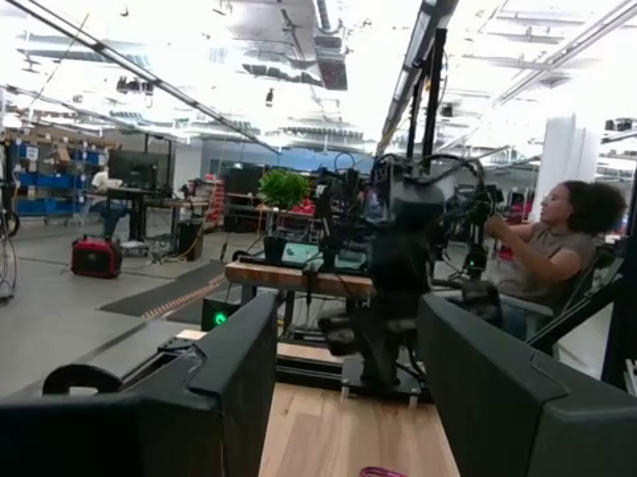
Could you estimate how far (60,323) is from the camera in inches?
119.90

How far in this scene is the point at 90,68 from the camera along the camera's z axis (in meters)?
5.283

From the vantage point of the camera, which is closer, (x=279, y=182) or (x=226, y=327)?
(x=226, y=327)

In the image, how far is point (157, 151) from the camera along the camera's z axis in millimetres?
5492

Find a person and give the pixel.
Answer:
(556, 252)

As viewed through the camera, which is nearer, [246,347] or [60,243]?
[246,347]

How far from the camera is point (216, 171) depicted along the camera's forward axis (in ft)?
18.420

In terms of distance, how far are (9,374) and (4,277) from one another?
5.587ft

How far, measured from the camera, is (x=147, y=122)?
554.9cm

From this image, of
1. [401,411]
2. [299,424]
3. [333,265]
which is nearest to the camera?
[299,424]

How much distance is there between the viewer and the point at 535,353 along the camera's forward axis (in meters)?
0.075

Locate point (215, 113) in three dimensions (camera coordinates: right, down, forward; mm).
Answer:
(-1302, -1586, 5442)

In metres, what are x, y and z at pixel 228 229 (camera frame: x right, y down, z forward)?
(-1.192, -0.114, 5.727)

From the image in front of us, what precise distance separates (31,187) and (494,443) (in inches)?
244.45

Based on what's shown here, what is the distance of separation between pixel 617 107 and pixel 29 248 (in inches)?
265.05

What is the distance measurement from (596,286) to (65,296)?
4047mm

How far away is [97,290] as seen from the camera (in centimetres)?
391.9

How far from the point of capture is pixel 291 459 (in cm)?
50.2
